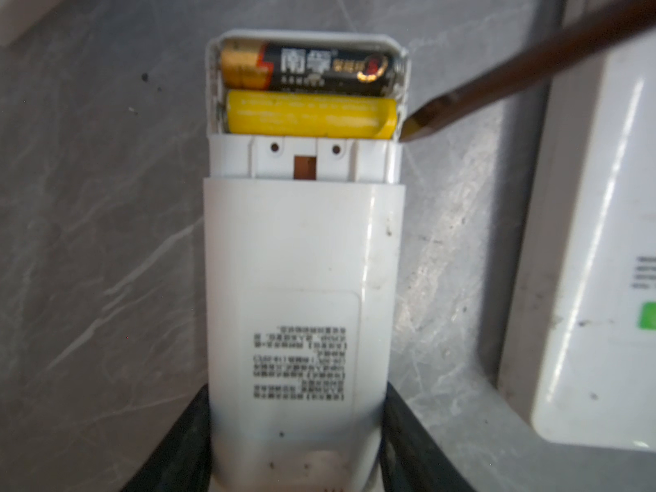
depth of the yellow battery @ 310,114 About 0.067 m.
Need depth of the black battery @ 313,69 from the camera. About 0.066 m.
What is the distance between the camera and the spot at 215,100? About 0.067 m.
I'd like the distance from the camera to the spot at 618,138. About 0.071 m.
